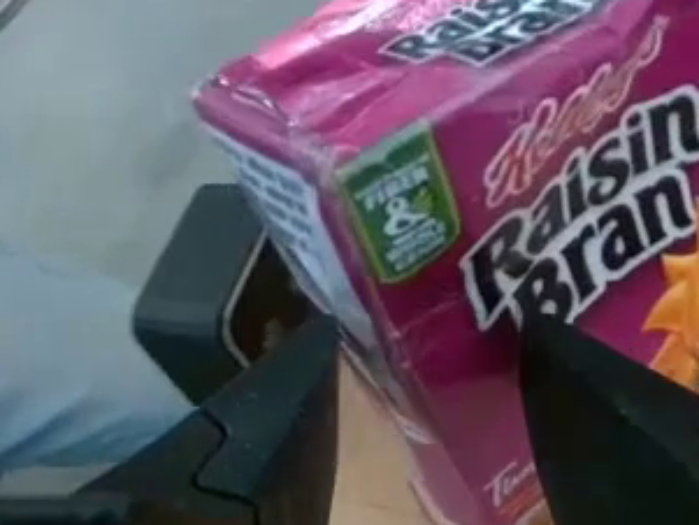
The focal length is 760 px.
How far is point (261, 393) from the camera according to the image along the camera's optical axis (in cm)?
8.0

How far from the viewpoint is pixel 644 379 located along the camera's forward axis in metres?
0.083

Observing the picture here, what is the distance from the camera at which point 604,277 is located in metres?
0.112

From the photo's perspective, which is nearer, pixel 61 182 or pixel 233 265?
pixel 233 265

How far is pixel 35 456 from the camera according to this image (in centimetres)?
59.7

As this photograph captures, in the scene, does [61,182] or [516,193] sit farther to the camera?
[61,182]

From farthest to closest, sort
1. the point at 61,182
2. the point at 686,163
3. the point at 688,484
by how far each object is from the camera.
the point at 61,182 → the point at 686,163 → the point at 688,484

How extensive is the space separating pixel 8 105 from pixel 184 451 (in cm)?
196.6

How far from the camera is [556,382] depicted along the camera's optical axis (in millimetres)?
92

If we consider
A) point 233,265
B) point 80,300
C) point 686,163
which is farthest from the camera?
point 80,300

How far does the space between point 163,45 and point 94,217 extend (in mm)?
559

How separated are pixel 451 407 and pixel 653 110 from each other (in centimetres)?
5.0

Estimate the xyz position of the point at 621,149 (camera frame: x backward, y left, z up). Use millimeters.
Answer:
(-103, -38, 16)

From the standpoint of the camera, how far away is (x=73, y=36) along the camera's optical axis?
1.942 m

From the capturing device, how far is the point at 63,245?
1.458 m

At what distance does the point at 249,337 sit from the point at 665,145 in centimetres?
10.3

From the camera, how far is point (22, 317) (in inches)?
23.44

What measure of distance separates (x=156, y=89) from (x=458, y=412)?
1.715m

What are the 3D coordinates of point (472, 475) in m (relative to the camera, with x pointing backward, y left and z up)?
(-0.114, -0.018, -0.032)

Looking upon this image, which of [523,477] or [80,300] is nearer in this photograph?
[523,477]

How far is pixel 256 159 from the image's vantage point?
3.85 inches

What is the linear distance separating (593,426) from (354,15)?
0.208 ft

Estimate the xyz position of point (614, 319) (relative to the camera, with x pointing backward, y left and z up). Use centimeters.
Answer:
(-11.7, -4.1, -0.9)
